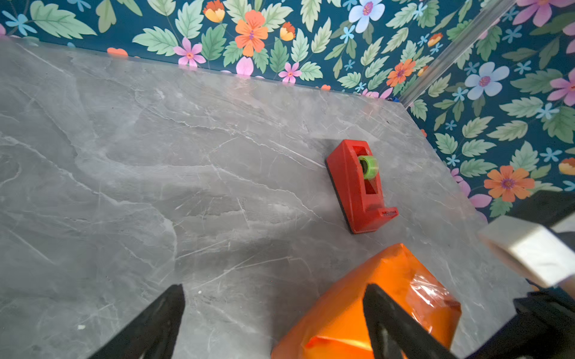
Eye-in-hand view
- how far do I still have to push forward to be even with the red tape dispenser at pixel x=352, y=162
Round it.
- ~27 centimeters
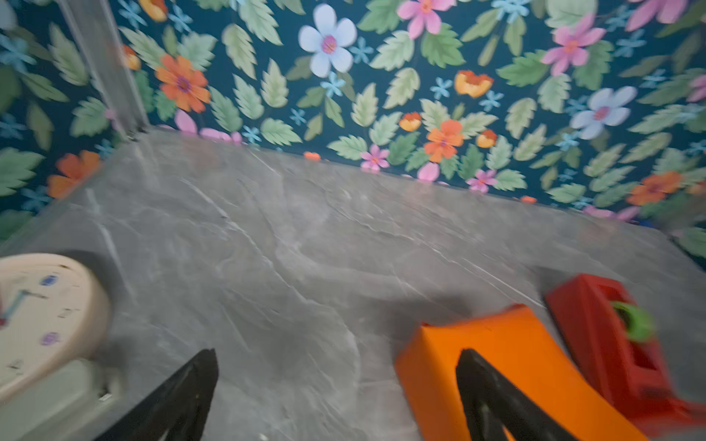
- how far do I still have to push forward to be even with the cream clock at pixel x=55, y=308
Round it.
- ~10 centimeters
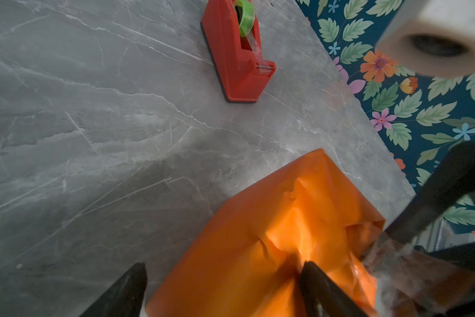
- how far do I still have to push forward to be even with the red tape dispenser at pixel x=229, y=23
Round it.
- ~23 centimeters
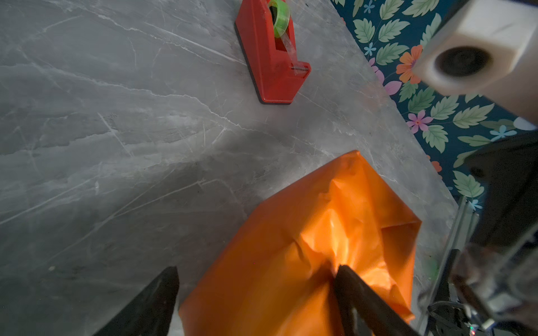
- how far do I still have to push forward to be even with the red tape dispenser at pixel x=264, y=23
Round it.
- ~23 centimeters
